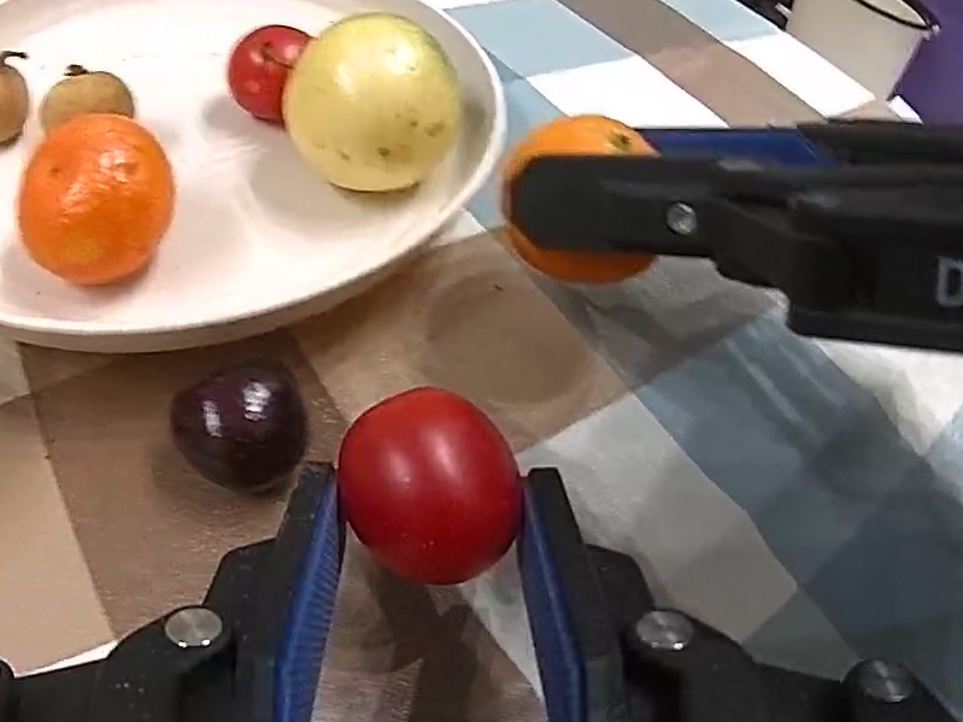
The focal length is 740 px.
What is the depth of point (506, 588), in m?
0.14
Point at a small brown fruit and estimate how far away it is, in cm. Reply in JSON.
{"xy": [84, 93], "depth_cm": 19.0}
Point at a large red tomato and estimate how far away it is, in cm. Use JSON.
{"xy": [426, 474], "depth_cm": 10.8}
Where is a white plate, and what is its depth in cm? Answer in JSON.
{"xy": [265, 245], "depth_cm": 19.4}
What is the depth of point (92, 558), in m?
0.13
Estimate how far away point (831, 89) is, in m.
0.32
